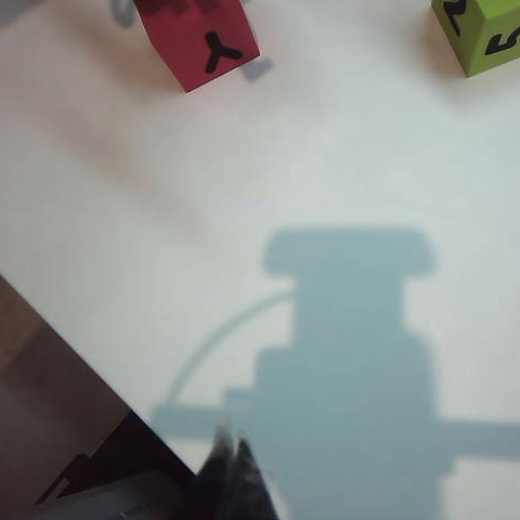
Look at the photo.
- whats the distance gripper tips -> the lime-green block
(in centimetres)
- It's 22.6 centimeters.
